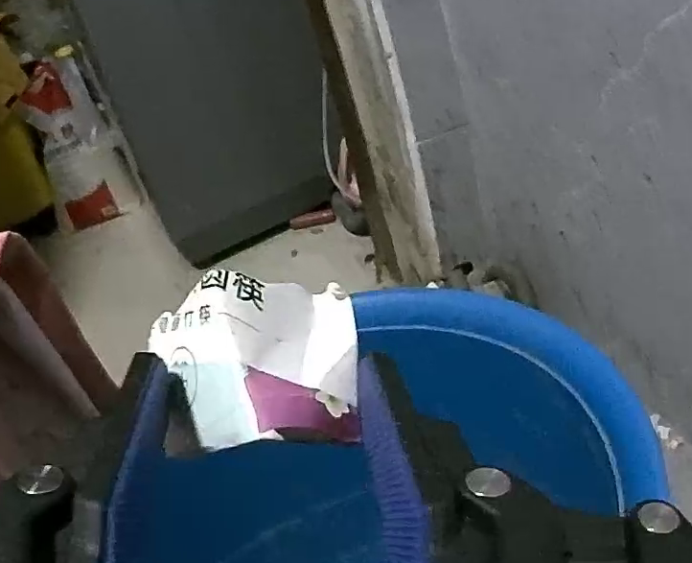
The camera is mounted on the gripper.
**Depth of the spot at x=550, y=226 minus depth of the spot at x=638, y=429?**
The spot at x=550, y=226 sits 568 millimeters further back.

**Is the spot at x=317, y=436 nearer to the camera than the spot at x=121, y=230, or the other way round?**
The spot at x=317, y=436 is the nearer one.

**Guess how far the basin located at x=596, y=402 is from the lens.**
216 millimeters, roughly.

**How far do you reckon the basin located at x=596, y=402 is from the spot at x=89, y=553?**
Straight line: 200 millimeters.

**Which of these is closer to the viewer: the spot at x=529, y=238 or the spot at x=671, y=321?**
The spot at x=671, y=321 is nearer.

**What depth would a depth sensor at the camera report for the spot at x=89, y=553?**
I'd say 66 millimeters.

**Let me check the distance from the spot at x=638, y=429 to the spot at x=671, y=321.**
470 millimeters

**Judging from the image, how far is the spot at x=121, y=230 from the spot at x=529, y=238?**
Close to 1105 millimeters.

